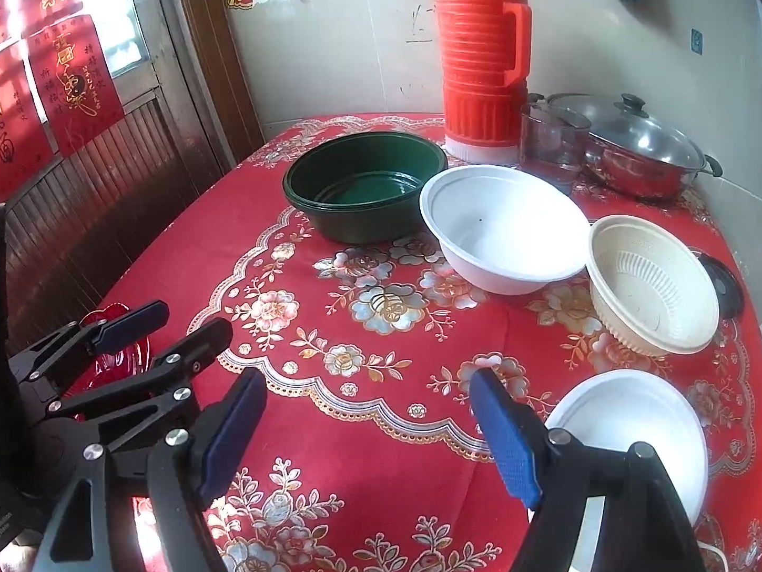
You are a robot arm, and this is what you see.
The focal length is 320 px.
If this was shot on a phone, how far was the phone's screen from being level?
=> about 43°
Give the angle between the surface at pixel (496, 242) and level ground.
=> about 9°
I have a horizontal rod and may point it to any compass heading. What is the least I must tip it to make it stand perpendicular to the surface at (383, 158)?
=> about 10°
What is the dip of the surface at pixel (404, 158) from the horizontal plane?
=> about 80°
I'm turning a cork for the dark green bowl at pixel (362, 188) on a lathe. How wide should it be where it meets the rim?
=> about 16 cm
